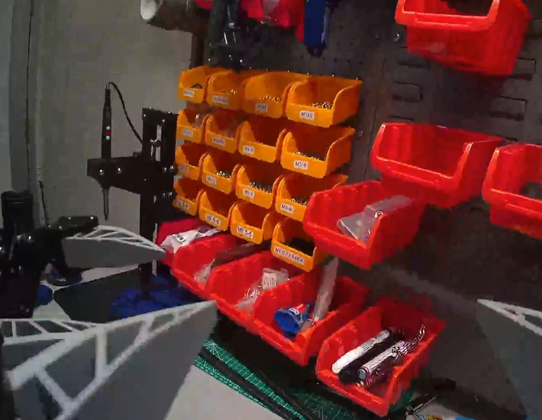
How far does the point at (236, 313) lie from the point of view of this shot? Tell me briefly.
In this image, the depth of the point at (236, 313) is roughly 58.1 cm.
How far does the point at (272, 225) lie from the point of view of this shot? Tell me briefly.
In this image, the depth of the point at (272, 225) is roughly 66.6 cm.
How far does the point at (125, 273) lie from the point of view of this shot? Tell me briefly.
In this image, the depth of the point at (125, 273) is roughly 87.8 cm.
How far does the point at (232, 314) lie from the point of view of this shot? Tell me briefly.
In this image, the depth of the point at (232, 314) is roughly 58.9 cm.
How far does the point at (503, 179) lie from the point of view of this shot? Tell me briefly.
In this image, the depth of the point at (503, 179) is roughly 32.8 cm.
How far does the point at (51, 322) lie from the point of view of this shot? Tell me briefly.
In this image, the depth of the point at (51, 322) is roughly 20.6 cm.
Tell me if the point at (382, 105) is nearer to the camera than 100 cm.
Yep
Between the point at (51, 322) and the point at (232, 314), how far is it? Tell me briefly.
Straight-line distance, the point at (232, 314) to the point at (51, 322): 39.9 cm.
